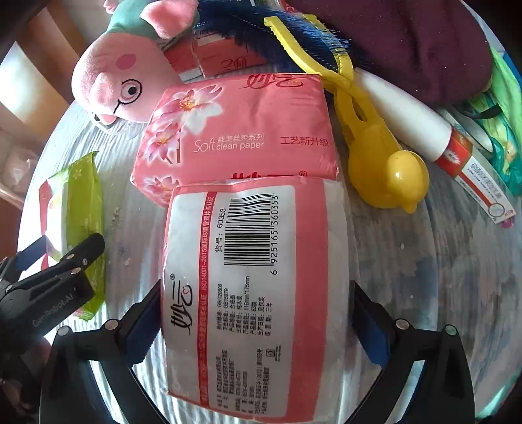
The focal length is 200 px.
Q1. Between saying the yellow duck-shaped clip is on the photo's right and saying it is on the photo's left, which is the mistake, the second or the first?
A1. the second

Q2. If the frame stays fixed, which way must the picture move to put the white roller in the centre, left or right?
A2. left

